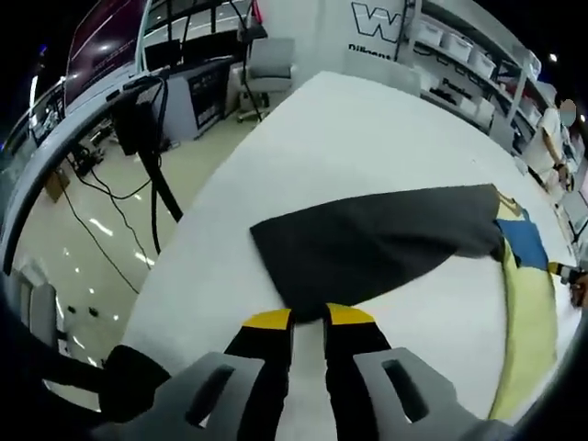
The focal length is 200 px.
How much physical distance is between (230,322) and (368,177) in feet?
0.683

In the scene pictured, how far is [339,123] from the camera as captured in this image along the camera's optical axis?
1.023ft

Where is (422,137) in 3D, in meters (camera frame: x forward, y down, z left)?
(0.332, -0.180, -0.268)

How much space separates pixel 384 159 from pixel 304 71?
221.6cm

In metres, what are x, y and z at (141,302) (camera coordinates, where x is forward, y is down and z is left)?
(0.114, 0.070, 0.133)

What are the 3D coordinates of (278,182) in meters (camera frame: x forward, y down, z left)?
(0.205, -0.041, 0.021)

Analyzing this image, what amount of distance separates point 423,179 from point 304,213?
187 mm

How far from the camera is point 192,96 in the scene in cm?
127.6

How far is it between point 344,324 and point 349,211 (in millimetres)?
116

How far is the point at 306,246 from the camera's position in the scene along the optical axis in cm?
15.6

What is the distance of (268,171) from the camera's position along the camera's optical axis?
0.216m

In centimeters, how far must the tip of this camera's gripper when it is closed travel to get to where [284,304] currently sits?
1.3

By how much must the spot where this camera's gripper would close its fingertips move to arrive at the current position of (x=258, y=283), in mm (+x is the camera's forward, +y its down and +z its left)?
(14, -4, 27)

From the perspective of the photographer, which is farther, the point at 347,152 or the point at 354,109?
the point at 354,109

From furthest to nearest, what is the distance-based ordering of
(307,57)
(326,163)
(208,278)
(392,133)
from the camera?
(307,57) > (392,133) > (326,163) > (208,278)

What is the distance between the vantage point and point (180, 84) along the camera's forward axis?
3.725ft

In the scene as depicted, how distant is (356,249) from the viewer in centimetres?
15.5

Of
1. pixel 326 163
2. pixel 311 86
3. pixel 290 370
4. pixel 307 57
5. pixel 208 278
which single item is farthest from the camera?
pixel 307 57

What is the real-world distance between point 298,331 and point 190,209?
152 mm

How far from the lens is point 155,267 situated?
0.135 meters

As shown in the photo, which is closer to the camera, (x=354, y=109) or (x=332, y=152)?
(x=332, y=152)

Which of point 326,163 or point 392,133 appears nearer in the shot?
point 326,163

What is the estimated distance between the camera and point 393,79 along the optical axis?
725 mm

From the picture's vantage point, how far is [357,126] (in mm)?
314

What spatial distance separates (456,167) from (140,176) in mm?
2115

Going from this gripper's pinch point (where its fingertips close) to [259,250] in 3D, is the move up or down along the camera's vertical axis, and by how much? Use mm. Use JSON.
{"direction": "up", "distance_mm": 27}

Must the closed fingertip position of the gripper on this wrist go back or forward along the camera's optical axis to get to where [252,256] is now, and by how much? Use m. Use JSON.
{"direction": "forward", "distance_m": 0.027}
